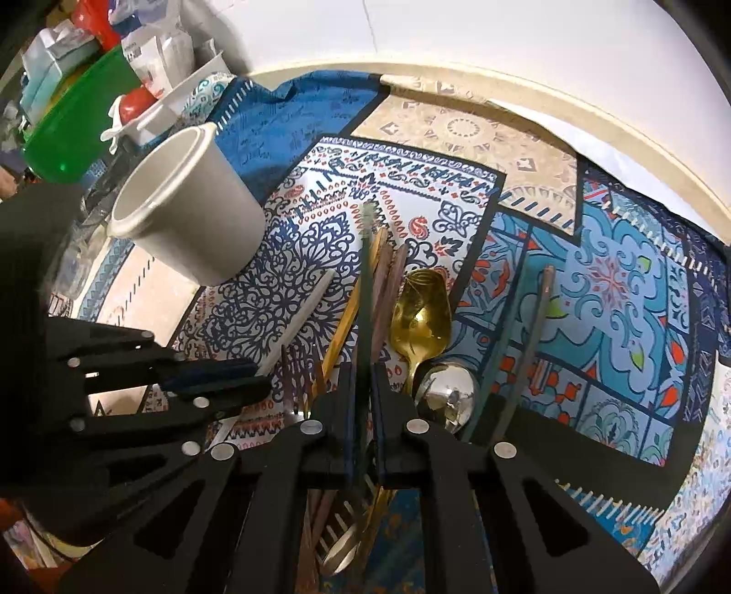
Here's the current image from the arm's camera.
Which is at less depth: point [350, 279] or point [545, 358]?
Point [545, 358] is the nearer one.
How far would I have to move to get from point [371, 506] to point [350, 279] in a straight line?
It's about 5.3 inches.
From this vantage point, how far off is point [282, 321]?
Maybe 6.9 inches.
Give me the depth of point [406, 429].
Approximately 3.0 inches.
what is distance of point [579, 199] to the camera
6.2 inches from the camera.
